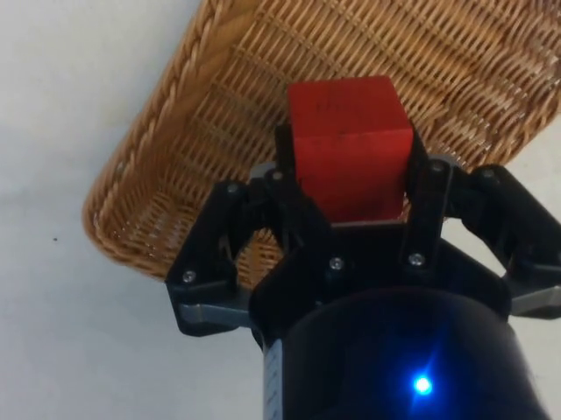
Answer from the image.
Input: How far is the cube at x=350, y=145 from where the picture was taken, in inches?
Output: 7.4
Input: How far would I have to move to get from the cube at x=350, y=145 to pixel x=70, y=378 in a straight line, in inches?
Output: 16.1
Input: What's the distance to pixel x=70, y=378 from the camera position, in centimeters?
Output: 49.1
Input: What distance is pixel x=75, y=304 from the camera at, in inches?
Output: 17.4
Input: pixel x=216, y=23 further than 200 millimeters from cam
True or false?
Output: true
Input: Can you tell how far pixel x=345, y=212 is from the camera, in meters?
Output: 0.211
